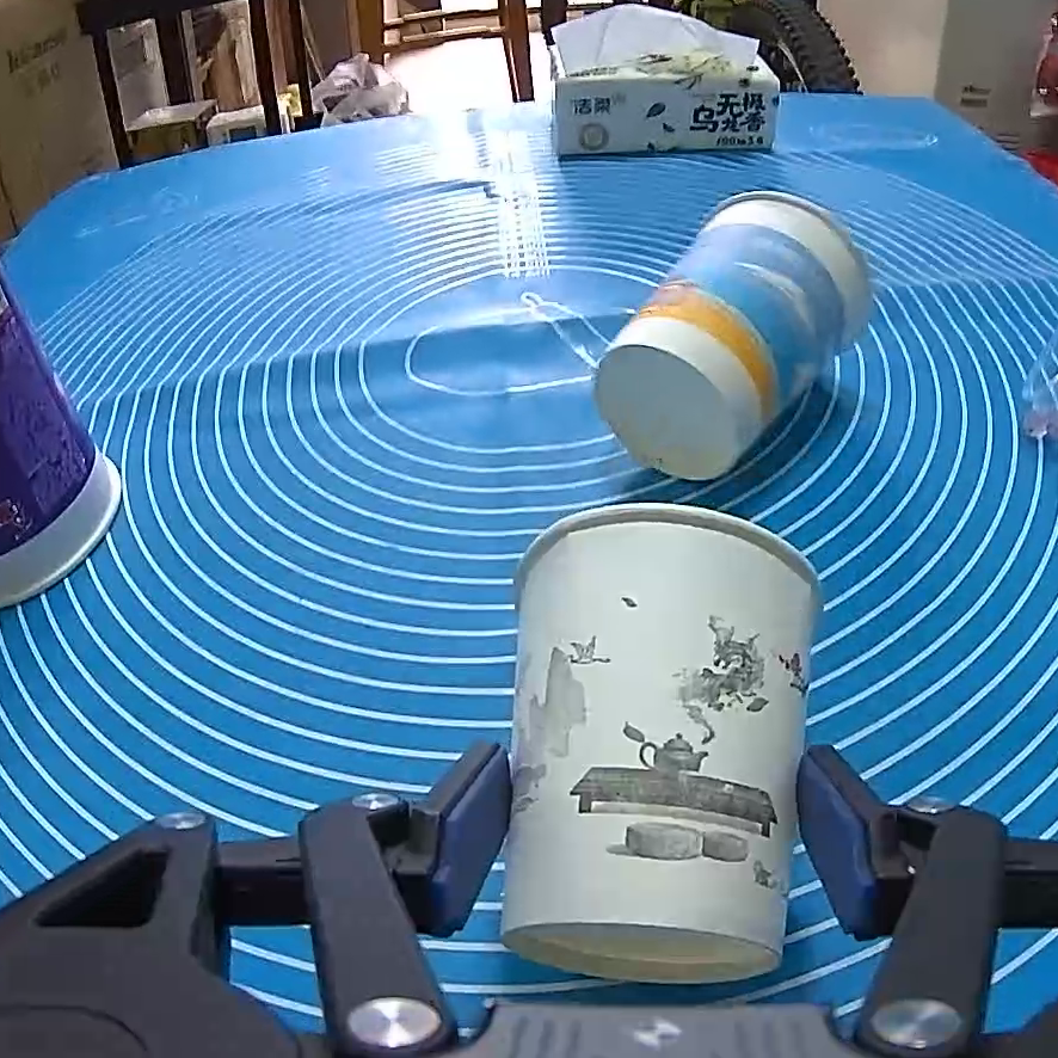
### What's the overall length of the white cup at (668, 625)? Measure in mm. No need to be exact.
85 mm

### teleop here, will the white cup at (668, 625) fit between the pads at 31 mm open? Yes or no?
No

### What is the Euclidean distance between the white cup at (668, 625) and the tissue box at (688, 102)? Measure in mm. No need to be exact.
427 mm

